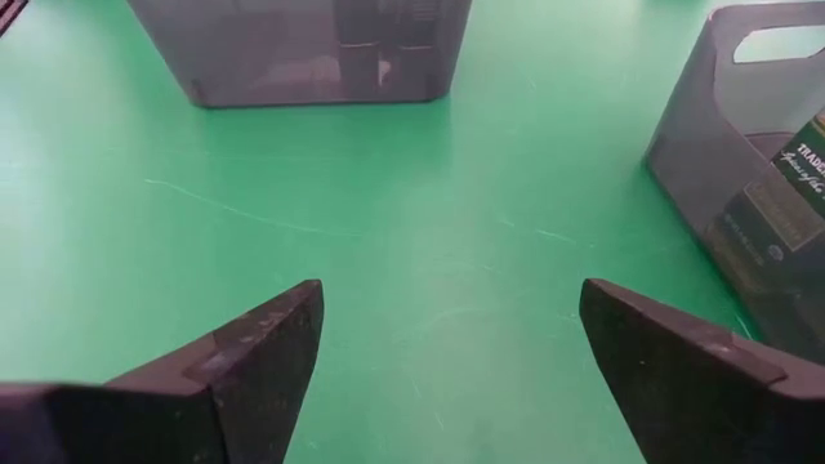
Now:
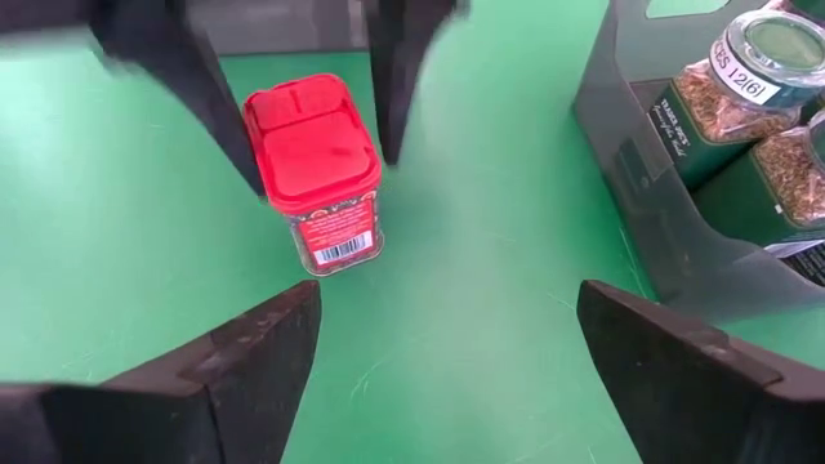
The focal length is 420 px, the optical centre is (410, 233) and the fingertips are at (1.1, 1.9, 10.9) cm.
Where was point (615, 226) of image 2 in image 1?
[727, 307]
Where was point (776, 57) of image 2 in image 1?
out of view
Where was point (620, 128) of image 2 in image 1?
[726, 186]
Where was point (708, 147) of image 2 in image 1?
out of view
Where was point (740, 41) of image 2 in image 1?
out of view
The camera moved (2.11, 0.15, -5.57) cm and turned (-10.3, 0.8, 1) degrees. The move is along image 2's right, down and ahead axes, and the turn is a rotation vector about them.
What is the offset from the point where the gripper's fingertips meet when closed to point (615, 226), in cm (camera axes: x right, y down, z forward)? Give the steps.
Match in image 1: (727, 307)
Lens distortion: small
With the camera's turn undone = (727, 307) rotated by (10.3, -0.8, -1) degrees = (714, 225)
Disparity in x = 714 - 615 = 99 px
Pixels from centre = 714 - 410 = 304 px
Depth = (focal length × move right - pixels from centre × move ahead) / disparity = (420 × 2.11 - 304 × (-5.57)) / 99 = (886.2 - (-1693.28)) / 99 = 2579.48 / 99 = 26.1 cm
Right of the camera = (x - centre x) × depth / focal length = (615 - 410) × 26.1 / 420 = 12.7 cm
Down from the camera = (y - centre y) × depth / focal length = (226 - 233) × 26.1 / 420 = -0.4 cm
From the fingertips = (right, down, depth) - fingertips = (12.7, -0.4, 26.1) - (1.1, 1.9, 10.9) = (11.6, -2.3, 15.2) cm
Would the fingertips close on that exact spot? no
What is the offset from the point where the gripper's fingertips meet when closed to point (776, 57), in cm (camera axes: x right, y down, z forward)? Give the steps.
Match in image 1: out of view, so can't triangulate
Estimated depth ≈ 16.5 cm
Right of the camera ≈ 14.6 cm
Down from the camera ≈ -7.0 cm
From the fingertips = (right, down, depth) - fingertips = (14.6, -7.0, 16.5) - (1.1, 1.9, 10.9) = (13.5, -8.9, 5.6) cm
Would the fingertips close on that exact spot? no
